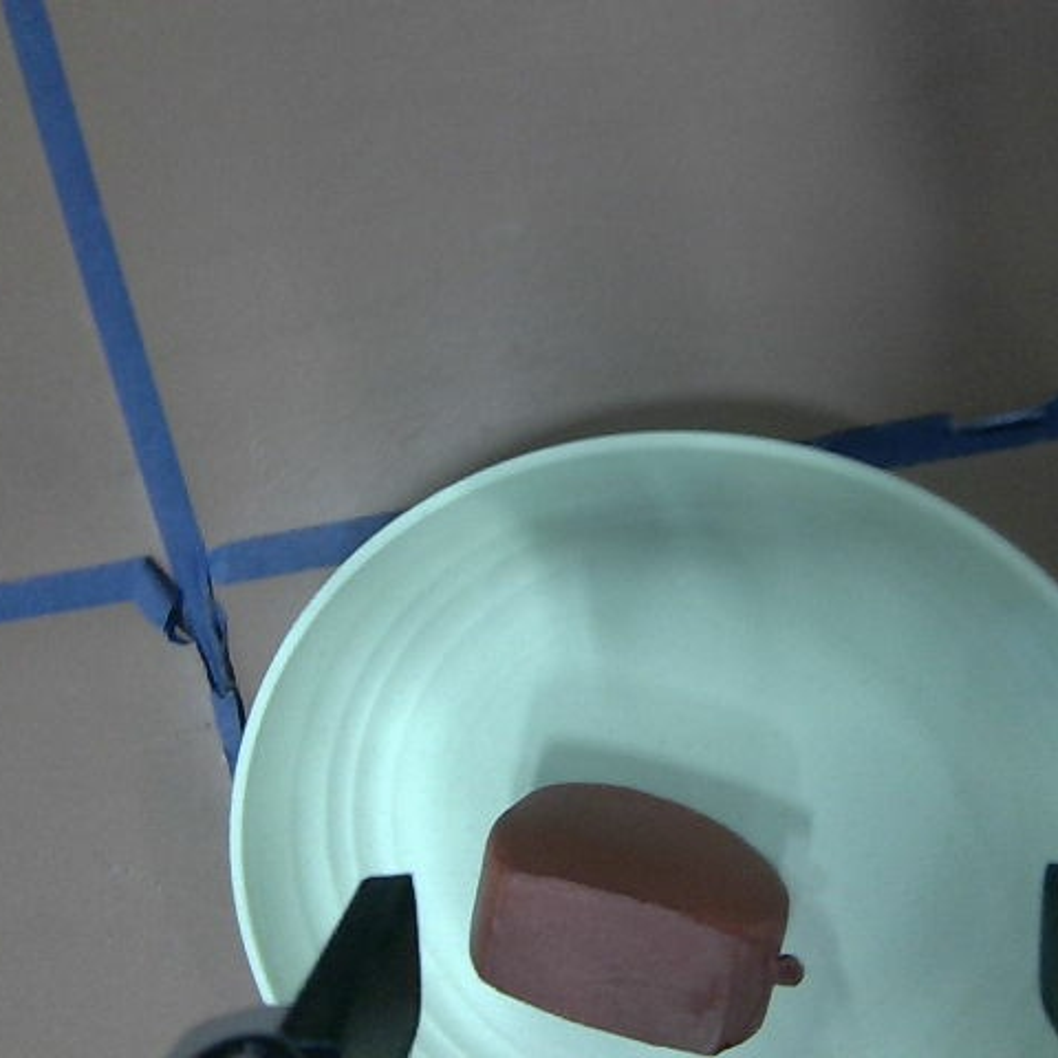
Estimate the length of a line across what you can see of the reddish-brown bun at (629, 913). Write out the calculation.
Real size ≈ 6.7 cm
Edge pixels: (482, 868), (798, 965)
Size in the image = √((798 - 482)² + (965 - 868)²) = 331 px
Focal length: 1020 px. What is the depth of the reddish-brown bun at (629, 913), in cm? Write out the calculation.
Depth = focal length × real size / size in the image = 1020 × 6.7 / 331 = 20.6 cm
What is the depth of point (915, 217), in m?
0.207
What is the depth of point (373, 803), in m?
0.235
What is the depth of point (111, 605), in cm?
24.2
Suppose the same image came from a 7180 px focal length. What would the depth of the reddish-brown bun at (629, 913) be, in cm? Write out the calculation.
Depth = focal length × real size / size in the image = 7180 × 6.7 / 331 = 145.3 cm
